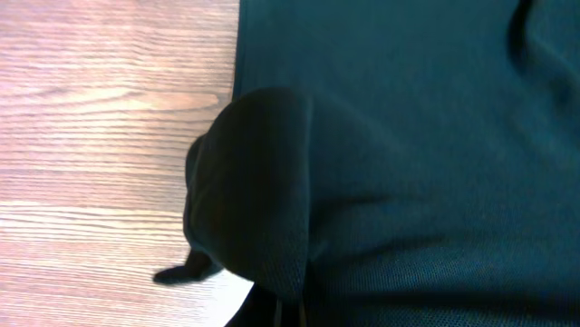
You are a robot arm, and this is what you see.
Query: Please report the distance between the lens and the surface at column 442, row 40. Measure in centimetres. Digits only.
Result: 25.5
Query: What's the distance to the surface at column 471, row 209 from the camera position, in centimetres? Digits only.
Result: 25.5
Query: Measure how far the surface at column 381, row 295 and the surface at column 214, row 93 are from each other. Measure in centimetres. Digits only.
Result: 23.1
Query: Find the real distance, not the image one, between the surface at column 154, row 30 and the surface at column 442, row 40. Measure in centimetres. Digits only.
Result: 25.8
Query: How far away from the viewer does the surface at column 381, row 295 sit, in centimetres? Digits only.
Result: 23.8
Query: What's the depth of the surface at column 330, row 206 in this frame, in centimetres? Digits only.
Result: 24.9
